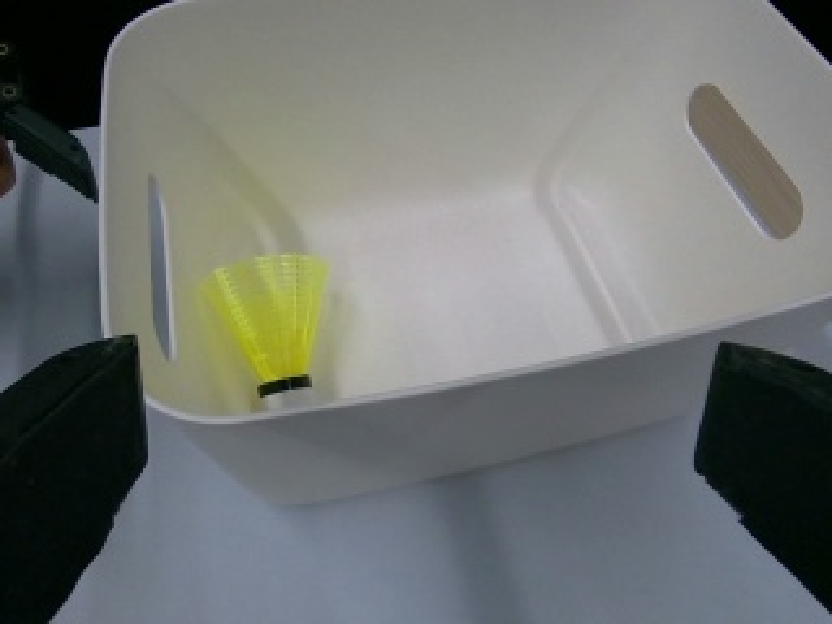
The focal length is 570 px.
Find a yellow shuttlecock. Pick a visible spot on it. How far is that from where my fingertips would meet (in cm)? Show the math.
Where the fingertips would meet: pixel (407, 344), depth ≈ 11.2 cm
Yellow shuttlecock: pixel (271, 318), depth ≈ 26.8 cm
Forward = object depth - fingertip depth = 26.8 - 11.2 = 15.6 cm
Right of the fingertips ≈ -5.2 cm
Down from the fingertips ≈ -0.3 cm
Total distance = sqrt(forward^2 + right^2 + down^2) = sqrt(15.6^2 + (-5.2)^2 + (-0.3)^2) = 16.4 cm
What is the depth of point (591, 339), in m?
0.310
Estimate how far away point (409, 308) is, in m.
0.320
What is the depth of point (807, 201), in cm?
21.9
